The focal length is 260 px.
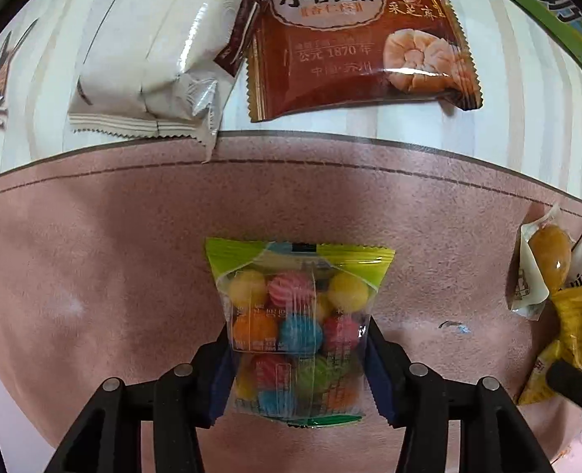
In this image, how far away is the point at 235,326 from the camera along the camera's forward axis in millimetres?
88

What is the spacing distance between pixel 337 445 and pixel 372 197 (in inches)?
6.09

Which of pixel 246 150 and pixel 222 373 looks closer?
pixel 222 373

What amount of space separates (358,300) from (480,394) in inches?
2.17

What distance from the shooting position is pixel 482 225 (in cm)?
9.9

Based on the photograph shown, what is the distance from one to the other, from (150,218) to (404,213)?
0.115 meters

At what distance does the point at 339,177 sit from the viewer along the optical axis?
10.1 cm

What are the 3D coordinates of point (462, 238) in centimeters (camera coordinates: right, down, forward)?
(8.0, 0.0, 10.1)

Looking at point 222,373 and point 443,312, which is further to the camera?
point 443,312

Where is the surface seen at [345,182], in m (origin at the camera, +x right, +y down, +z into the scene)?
(0.022, -0.022, 0.101)

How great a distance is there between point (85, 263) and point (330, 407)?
0.152 metres

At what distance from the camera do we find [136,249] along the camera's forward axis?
0.112 metres

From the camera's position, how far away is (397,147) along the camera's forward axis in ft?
0.314

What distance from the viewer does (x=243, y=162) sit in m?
0.102

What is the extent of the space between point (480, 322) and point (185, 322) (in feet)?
0.519

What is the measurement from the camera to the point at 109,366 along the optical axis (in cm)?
12.7

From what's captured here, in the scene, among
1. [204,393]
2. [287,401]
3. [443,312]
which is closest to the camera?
[204,393]

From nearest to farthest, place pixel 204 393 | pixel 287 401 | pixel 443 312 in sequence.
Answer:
pixel 204 393 < pixel 287 401 < pixel 443 312

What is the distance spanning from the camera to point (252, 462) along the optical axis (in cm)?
13.4

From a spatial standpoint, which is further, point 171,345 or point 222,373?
point 171,345

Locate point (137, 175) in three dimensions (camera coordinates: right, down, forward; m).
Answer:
(-0.075, -0.030, 0.107)

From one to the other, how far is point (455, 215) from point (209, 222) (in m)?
0.110

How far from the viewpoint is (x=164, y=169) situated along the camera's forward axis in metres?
0.105
